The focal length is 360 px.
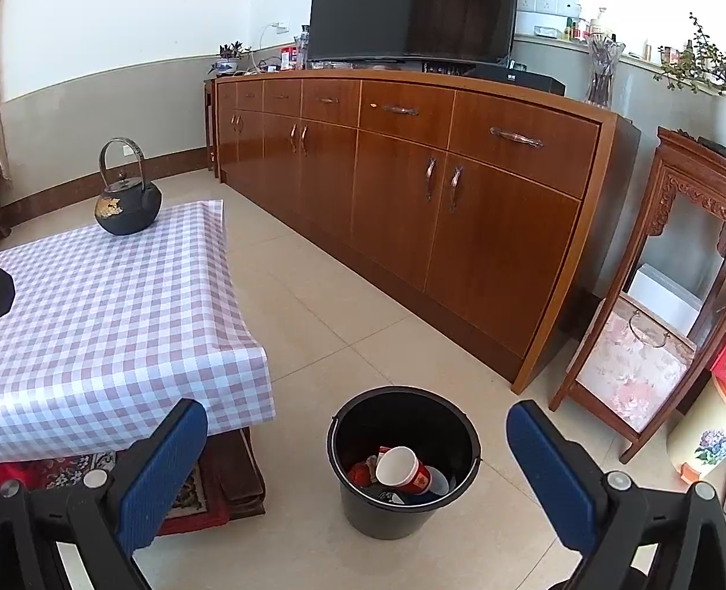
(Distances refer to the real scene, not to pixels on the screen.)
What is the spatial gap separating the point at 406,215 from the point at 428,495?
31.51 inches

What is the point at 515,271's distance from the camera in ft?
2.76

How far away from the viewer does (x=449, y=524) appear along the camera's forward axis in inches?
24.23

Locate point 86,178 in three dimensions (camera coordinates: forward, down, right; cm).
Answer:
(204.1, -90.2, -212.3)

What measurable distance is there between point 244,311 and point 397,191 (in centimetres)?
63.6

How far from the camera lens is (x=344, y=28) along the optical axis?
4.374 feet

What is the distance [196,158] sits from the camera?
8.539 ft

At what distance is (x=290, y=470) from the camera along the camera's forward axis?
27.84 inches

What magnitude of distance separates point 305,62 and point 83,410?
1.97 m

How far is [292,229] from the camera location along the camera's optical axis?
1.71 meters

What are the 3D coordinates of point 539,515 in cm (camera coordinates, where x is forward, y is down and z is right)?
(61.8, 49.0, 39.7)

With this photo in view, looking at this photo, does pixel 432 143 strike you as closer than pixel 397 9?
Yes

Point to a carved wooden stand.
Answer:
(667, 304)

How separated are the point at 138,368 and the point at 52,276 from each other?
0.36m

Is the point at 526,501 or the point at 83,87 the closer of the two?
the point at 526,501

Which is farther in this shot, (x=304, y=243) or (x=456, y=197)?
(x=304, y=243)

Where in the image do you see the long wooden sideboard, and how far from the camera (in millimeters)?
[440, 199], 957 millimeters

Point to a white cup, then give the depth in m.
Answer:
[402, 470], 0.511 m

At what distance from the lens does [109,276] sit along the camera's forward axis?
1.551 ft

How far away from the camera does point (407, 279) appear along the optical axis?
1177 mm
